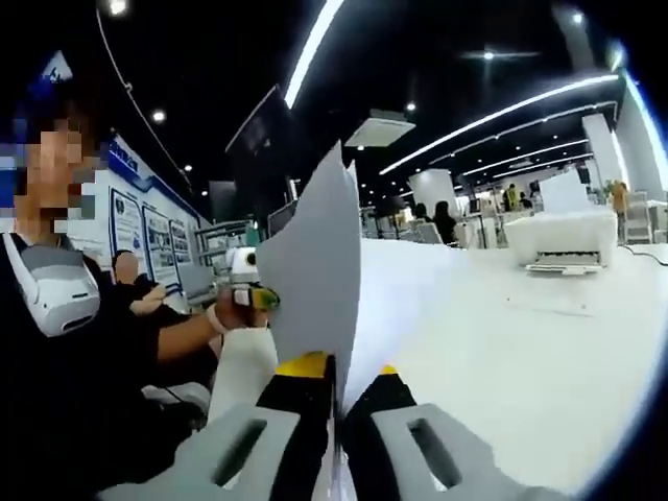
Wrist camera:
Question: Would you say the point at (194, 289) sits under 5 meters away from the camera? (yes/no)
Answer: yes

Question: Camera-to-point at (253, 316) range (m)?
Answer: 0.36

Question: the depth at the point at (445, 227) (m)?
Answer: 3.07

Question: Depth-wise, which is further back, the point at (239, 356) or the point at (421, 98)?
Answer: point at (421, 98)

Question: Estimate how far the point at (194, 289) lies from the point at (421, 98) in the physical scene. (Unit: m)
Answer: 5.01

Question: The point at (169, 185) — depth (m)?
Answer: 2.99

